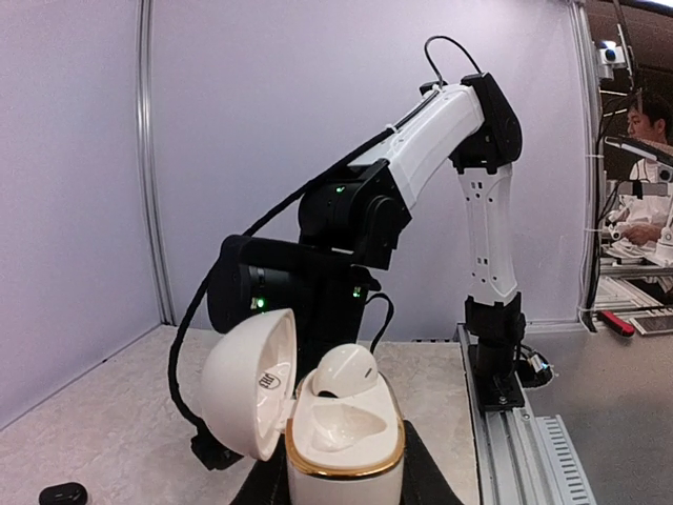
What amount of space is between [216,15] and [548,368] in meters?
1.019

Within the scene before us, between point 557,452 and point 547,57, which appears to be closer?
point 557,452

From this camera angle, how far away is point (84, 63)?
60.5 cm

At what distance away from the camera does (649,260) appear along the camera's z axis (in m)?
0.978

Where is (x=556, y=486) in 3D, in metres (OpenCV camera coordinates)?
(0.242, 0.257, 0.303)

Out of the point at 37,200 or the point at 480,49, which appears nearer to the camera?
the point at 37,200

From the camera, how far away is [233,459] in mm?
234

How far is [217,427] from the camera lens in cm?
6.9

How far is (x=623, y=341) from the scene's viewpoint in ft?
1.887

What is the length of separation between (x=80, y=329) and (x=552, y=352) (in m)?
0.934

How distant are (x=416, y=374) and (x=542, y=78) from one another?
24.60 inches

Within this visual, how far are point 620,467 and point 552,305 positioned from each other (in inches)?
18.07

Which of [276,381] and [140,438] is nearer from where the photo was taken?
[276,381]

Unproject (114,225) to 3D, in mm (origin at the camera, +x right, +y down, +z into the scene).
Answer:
(-515, -63, 750)

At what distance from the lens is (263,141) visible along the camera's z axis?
0.777 meters

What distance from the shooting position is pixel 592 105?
1.927 ft

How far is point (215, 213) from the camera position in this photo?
0.840 m
